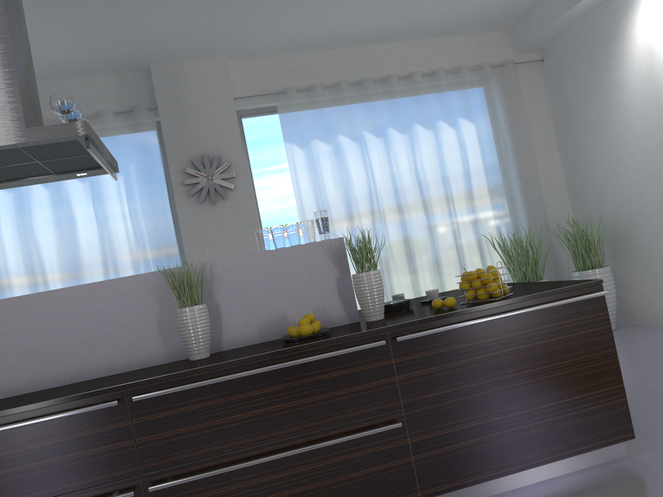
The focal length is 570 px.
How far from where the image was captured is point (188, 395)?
232 cm

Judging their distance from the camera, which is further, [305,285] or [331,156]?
[331,156]

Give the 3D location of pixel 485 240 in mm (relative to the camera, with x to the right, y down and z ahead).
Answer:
(1701, -90, 6350)

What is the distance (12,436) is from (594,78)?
5.92 metres

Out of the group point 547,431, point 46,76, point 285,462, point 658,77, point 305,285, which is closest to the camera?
point 285,462

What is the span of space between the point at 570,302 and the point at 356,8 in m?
3.78

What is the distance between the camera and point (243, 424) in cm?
235

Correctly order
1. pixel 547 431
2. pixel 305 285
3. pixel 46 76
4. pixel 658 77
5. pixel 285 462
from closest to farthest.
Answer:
pixel 285 462
pixel 547 431
pixel 305 285
pixel 658 77
pixel 46 76

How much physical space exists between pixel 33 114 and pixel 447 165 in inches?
173

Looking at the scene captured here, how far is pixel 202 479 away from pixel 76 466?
0.48m

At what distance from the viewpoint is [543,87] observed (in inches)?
264

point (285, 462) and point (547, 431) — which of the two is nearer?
point (285, 462)

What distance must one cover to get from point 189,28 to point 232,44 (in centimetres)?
59

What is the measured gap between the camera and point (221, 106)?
5.80 metres

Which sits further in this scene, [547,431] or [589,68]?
[589,68]

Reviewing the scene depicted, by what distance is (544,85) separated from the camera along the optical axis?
671cm

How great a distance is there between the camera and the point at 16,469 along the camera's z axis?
85.7 inches

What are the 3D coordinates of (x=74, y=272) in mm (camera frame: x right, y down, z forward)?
(-2446, 231, 5470)

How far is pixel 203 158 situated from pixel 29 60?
8.51ft

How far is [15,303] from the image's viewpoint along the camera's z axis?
104 inches

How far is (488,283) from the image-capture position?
9.01ft

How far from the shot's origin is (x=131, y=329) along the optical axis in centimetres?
274

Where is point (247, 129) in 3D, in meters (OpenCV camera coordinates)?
(-0.89, -1.26, 6.11)
